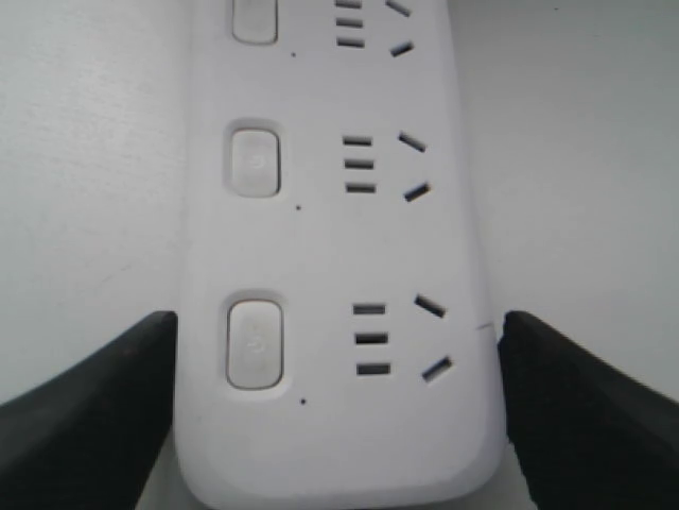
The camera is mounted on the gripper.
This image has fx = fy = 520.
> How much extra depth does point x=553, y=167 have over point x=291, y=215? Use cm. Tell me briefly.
By about 5.0 cm.
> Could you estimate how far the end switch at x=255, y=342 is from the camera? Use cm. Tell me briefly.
The camera is 10.8 cm from the end switch at x=255, y=342.
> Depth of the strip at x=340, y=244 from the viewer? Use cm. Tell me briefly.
It's about 11.7 cm away.
